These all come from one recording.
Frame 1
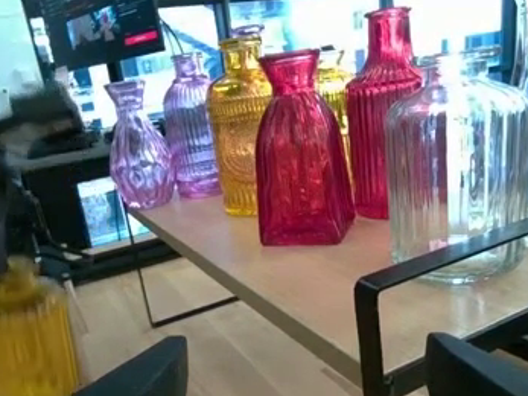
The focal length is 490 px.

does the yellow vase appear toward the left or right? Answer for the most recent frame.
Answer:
left
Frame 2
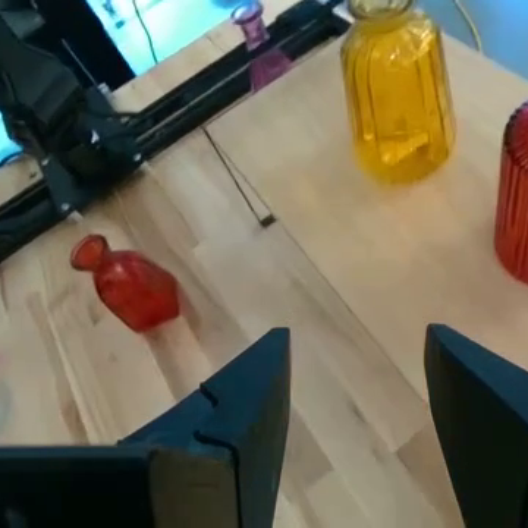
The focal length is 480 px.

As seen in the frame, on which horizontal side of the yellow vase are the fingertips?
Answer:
left
